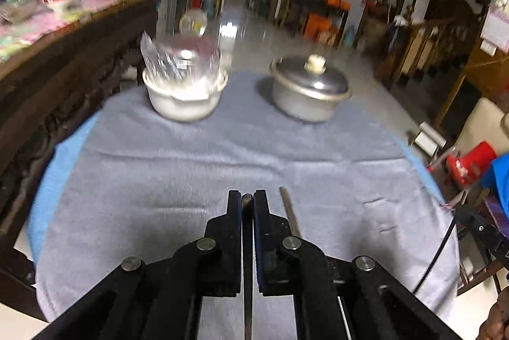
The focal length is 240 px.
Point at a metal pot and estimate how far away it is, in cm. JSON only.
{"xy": [309, 90], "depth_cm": 51.2}
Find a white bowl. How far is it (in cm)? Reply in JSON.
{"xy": [173, 108], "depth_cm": 45.9}
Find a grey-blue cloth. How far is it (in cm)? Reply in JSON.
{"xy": [147, 182], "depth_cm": 35.9}
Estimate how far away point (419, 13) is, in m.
3.862
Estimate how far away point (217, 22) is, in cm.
351.4
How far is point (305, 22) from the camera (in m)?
3.852
